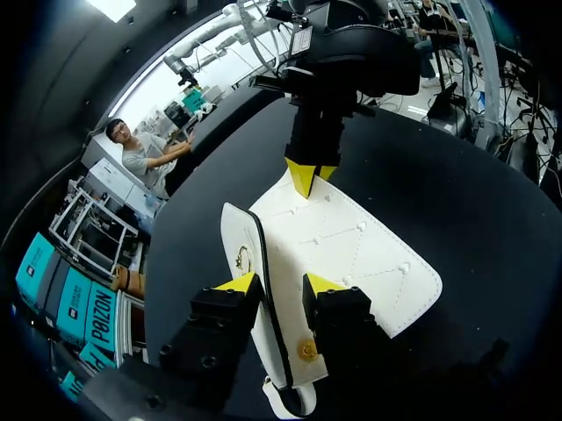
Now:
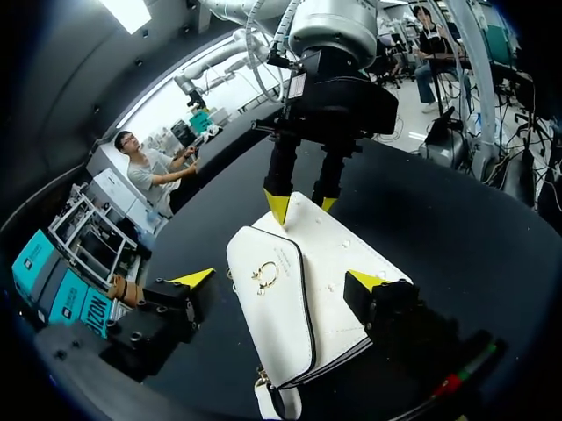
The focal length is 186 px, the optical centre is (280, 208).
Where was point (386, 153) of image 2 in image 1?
[396, 121]
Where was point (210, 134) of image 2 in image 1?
[204, 112]
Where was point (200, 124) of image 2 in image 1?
[194, 104]
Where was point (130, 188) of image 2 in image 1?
[126, 174]
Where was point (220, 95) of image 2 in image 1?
[212, 72]
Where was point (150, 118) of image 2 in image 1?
[142, 103]
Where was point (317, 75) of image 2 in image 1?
[326, 27]
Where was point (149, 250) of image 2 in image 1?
[149, 234]
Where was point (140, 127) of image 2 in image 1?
[131, 114]
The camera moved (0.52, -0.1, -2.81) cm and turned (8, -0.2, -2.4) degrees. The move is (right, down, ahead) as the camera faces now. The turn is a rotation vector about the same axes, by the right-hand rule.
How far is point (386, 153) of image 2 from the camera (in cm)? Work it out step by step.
Same point in image 1: (396, 121)
Lens distortion: too large to triangulate
Depth: about 27.2 cm
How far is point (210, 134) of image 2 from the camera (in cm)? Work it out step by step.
Same point in image 1: (204, 112)
Lens distortion: too large to triangulate
Depth: about 178.9 cm
